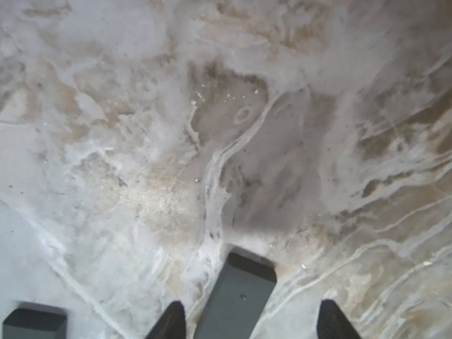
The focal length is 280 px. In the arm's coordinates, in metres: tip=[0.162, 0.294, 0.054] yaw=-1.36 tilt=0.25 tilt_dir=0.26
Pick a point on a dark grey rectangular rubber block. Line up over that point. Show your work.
Dark grey rectangular rubber block: pixel (246, 280)
Going straight down, the gripper lands at: (256, 250)
Offset right in the picture: about -0.004 m
Offset up in the picture: about -0.008 m
Picture right, in the arm's axes = (cos(yaw), sin(yaw)) = (cos(-1.36), sin(-1.36)) = (0.209, -0.978)
Picture up, in the arm's axes = (-sin(yaw), cos(yaw)) = (0.978, 0.209)
Move = offset right * picture right + offset up * picture up = -0.004 * (0.209, -0.978) + (-0.008) * (0.978, 0.209) = (-0.009, 0.002) m
New position = tip + move = (0.162, 0.294) + (-0.009, 0.002) = (0.153, 0.296) m
Length of the move = sqrt((-0.009)^2 + 0.002^2) = 0.009 m
Lined up to begin with (within 0.02 m)? 0.009 < 0.02, so yes
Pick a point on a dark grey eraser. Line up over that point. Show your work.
Dark grey eraser: pixel (34, 330)
Going straight down, the gripper lands at: (256, 250)
Offset right in the picture: about -0.102 m
Offset up in the picture: about -0.033 m
Picture right, in the arm's axes = (cos(yaw), sin(yaw)) = (cos(-1.36), sin(-1.36)) = (0.209, -0.978)
Picture up, in the arm's axes = (-sin(yaw), cos(yaw)) = (0.978, 0.209)
Move = offset right * picture right + offset up * picture up = -0.102 * (0.209, -0.978) + (-0.033) * (0.978, 0.209) = (-0.054, 0.093) m
New position = tip + move = (0.162, 0.294) + (-0.054, 0.093) = (0.108, 0.387) m
Length of the move = sqrt((-0.054)^2 + 0.093^2) = 0.108 m
Lined up to begin with (within 0.02 m)? 0.108 >= 0.02, so no
